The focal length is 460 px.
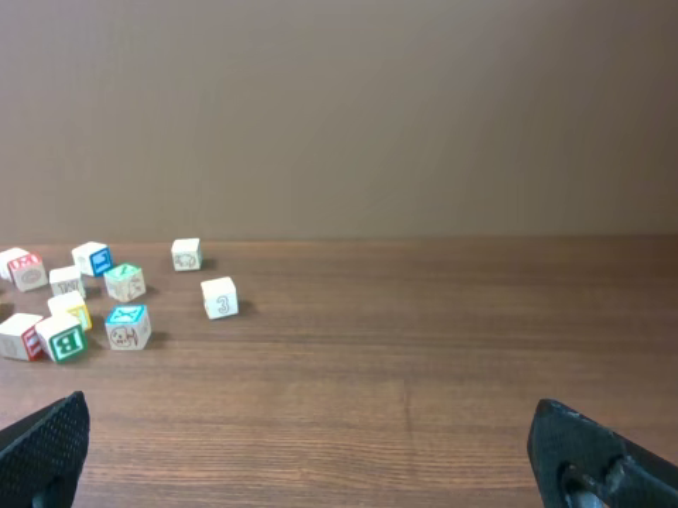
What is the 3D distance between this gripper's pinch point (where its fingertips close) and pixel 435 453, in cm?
25.1

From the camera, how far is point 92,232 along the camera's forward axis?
0.625m

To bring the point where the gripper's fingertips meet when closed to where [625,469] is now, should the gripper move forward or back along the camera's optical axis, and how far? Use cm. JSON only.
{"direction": "back", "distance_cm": 2.4}

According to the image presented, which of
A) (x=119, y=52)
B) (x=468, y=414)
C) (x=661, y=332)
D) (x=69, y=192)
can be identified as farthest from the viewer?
(x=69, y=192)

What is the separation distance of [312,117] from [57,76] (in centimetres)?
31.7

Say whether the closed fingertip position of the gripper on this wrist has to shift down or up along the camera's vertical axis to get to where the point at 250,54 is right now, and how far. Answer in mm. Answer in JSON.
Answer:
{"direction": "up", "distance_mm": 272}

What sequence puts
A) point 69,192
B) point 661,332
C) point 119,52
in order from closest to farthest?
point 661,332 → point 119,52 → point 69,192

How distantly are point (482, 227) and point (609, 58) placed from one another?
24.7 cm

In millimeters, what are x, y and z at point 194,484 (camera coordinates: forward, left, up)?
(286, 93, -148)

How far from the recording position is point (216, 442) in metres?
0.316

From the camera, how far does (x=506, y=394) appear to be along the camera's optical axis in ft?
1.205

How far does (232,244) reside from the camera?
617 mm

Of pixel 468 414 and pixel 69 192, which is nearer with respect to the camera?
pixel 468 414

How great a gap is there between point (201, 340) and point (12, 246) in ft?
1.322

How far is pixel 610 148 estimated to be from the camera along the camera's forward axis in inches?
23.85

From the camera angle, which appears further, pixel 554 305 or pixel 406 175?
pixel 406 175

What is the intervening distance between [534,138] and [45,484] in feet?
2.060

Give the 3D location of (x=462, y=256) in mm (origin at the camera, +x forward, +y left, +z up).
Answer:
(590, -155, -3)

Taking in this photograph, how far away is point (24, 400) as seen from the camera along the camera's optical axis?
1.139 ft

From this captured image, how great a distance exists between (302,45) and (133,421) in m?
0.437

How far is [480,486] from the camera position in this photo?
0.292m

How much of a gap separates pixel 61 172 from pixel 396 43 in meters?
0.461

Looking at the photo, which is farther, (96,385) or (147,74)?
(147,74)

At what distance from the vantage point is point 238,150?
58.5 centimetres

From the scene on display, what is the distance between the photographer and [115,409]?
0.341 metres

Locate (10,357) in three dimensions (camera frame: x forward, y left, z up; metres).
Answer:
(0.393, 0.298, -0.094)

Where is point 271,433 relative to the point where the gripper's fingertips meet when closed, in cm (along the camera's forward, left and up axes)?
(23.1, 4.2, -9.4)
